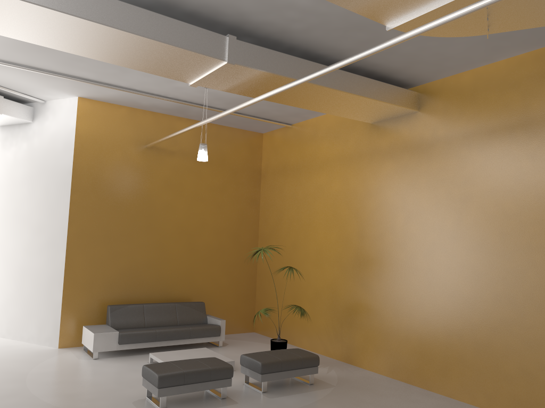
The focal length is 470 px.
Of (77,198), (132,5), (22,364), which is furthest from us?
(77,198)

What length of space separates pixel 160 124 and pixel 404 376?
641 centimetres

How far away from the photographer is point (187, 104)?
8.62 metres

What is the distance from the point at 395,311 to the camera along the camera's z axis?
23.9 ft

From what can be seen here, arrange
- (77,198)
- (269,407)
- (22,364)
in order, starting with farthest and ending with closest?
(77,198)
(22,364)
(269,407)

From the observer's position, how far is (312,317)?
29.2 ft

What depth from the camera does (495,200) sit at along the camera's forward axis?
6.08 meters

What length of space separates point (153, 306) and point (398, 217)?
15.6ft

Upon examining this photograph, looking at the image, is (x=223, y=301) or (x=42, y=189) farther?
(x=223, y=301)

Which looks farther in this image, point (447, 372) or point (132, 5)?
point (447, 372)

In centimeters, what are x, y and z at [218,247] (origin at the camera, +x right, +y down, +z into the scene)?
(-115, 94, 1007)

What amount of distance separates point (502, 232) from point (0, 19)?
611cm

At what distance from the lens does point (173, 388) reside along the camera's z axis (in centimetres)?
556

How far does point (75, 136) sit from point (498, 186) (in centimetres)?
701

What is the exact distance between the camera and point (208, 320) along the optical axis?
9.27 metres

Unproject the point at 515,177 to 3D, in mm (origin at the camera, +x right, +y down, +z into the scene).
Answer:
(3034, -329, 5894)

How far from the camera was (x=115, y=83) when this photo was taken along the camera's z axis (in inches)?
305

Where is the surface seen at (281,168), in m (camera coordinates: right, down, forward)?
(0.19, -0.77, 10.14)

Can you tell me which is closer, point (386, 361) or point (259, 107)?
point (386, 361)

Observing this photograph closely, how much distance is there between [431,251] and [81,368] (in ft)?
17.9

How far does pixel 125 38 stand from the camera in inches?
191

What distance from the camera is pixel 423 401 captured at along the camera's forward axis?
6193mm

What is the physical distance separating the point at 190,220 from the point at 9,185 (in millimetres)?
3553
